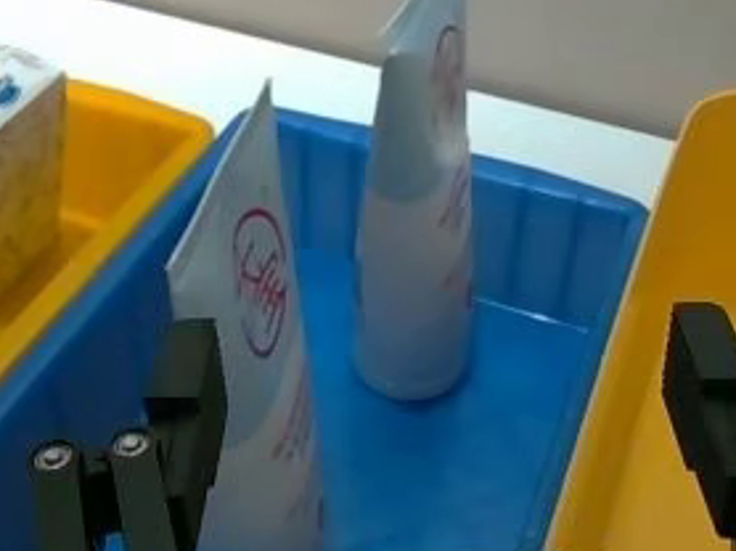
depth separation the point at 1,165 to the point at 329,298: 5.8 centimetres
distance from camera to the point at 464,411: 40.8 centimetres
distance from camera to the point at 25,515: 33.1 centimetres
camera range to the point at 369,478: 38.5 centimetres
